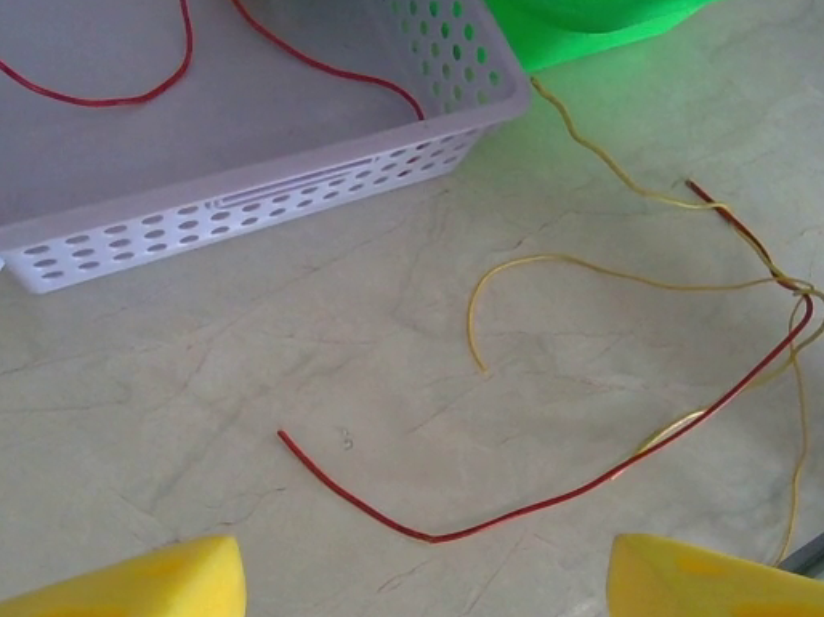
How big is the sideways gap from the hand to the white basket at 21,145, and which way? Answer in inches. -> Looks like 7.6 inches to the left.
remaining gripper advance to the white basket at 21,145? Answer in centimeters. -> The white basket at 21,145: 24.4 centimeters.
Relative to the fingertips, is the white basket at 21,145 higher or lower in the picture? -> The white basket at 21,145 is higher in the picture.
